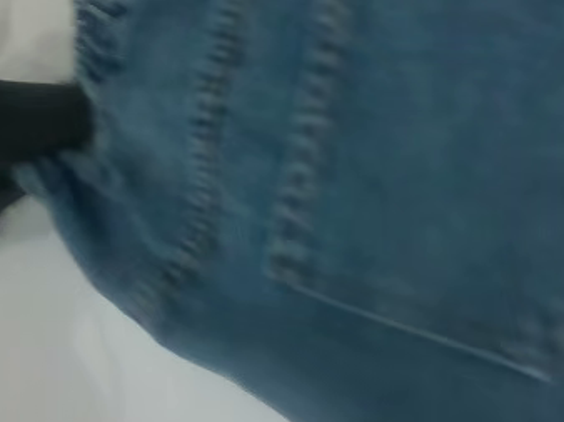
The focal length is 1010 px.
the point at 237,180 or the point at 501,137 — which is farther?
the point at 237,180

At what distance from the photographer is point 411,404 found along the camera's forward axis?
292mm

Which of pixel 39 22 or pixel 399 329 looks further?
pixel 39 22

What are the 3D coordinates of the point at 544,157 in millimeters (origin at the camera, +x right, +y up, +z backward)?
(70, 14, -272)

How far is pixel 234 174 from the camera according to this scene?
35.2 cm

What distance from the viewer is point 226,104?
0.36 meters

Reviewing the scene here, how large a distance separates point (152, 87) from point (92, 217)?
2.37 inches

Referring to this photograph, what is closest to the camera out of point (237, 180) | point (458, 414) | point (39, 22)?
point (458, 414)

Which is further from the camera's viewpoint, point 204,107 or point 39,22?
point 39,22

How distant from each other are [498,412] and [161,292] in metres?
0.15

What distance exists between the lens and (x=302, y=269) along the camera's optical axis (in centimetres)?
32.8

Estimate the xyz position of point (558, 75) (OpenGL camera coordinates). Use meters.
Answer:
(0.074, 0.036, -0.272)

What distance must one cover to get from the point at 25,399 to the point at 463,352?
0.23 meters

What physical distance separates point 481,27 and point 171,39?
135 millimetres

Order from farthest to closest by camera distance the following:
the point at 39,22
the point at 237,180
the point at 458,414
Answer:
the point at 39,22
the point at 237,180
the point at 458,414

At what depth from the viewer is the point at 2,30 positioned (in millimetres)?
480

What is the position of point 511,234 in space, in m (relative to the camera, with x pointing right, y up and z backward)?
(0.062, -0.006, -0.276)

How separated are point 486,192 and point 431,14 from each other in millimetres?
58

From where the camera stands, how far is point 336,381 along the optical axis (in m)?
0.31

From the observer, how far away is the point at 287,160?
13.18 inches

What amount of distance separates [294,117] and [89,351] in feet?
0.47

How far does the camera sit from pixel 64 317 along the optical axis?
428 mm

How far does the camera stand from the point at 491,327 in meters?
0.28
